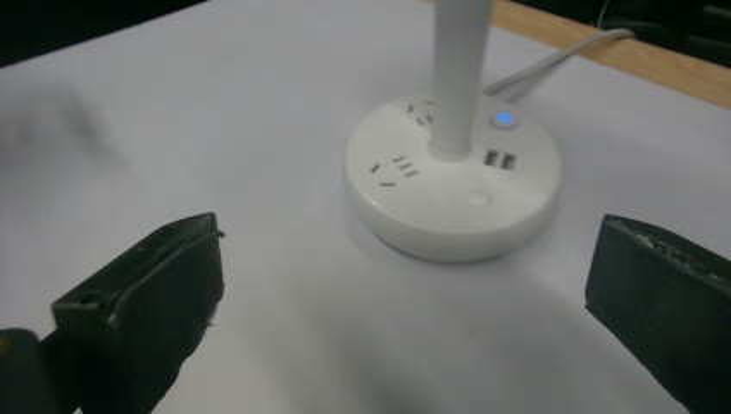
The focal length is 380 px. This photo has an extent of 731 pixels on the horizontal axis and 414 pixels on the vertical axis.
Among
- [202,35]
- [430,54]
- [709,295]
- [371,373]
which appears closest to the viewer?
[709,295]

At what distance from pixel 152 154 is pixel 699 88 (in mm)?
428

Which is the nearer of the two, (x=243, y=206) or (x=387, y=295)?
(x=387, y=295)

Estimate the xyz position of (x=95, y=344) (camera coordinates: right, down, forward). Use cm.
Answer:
(-4.0, 2.0, 5.5)

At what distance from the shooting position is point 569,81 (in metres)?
0.285

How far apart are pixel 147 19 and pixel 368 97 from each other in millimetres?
338

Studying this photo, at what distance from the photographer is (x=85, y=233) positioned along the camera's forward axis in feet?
0.742

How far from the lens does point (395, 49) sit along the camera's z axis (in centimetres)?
33.8

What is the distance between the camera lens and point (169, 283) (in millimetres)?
67

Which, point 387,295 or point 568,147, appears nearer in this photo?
point 387,295

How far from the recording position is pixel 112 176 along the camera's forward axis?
257mm

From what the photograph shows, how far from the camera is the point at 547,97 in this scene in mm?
275

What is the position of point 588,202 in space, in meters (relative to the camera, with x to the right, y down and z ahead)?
(0.126, -0.002, 0.210)

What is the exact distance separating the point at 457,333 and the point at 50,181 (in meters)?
0.285

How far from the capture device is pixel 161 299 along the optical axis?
0.065m

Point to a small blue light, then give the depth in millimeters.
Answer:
[506, 119], 214 millimeters

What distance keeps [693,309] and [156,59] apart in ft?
1.394

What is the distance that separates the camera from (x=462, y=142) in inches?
7.51
